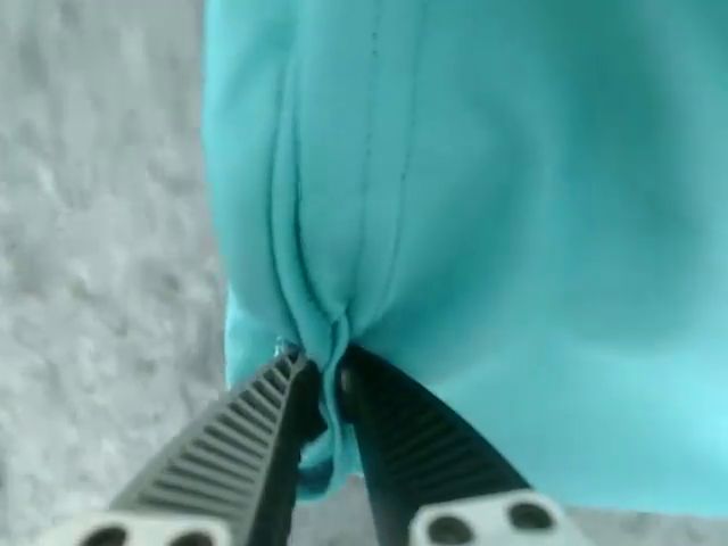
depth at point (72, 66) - 3.5 inches
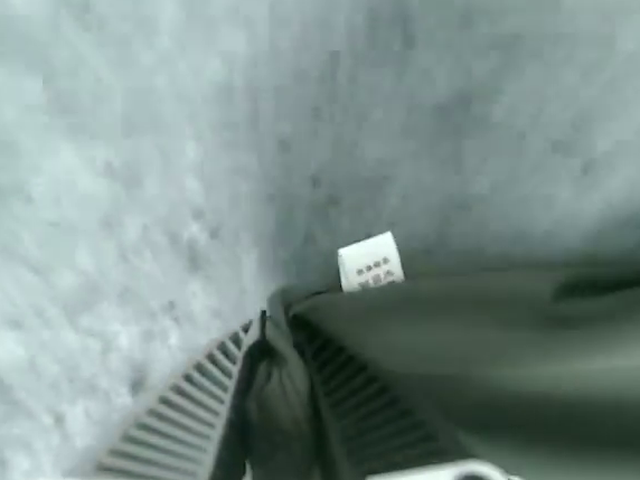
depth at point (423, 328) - 5.0 inches
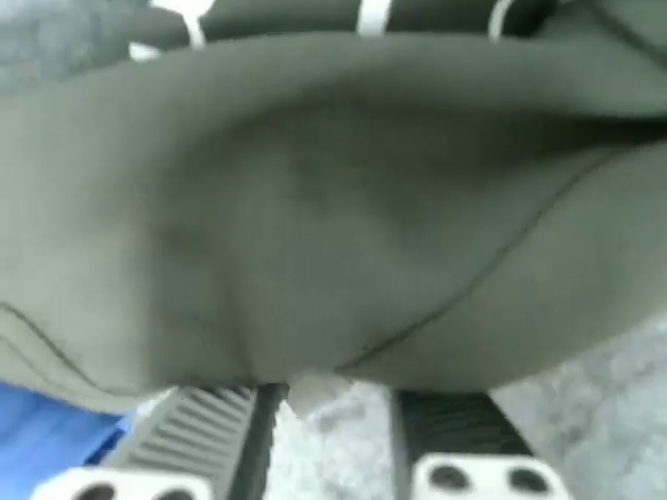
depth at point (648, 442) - 6.1 inches
